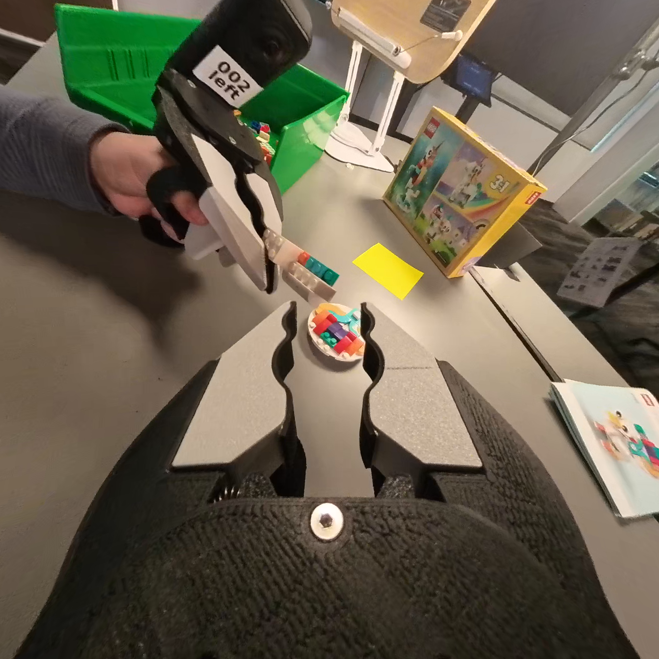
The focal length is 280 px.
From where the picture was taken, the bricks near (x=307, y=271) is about 16.9 centimeters away.
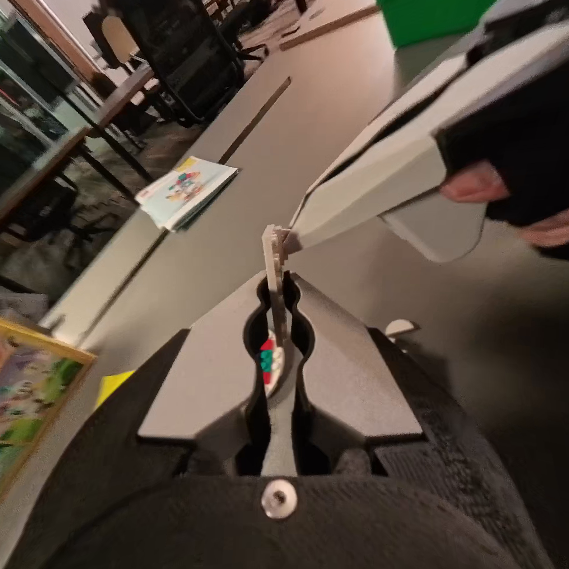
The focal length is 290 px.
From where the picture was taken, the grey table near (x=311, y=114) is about 40.1 centimeters away.
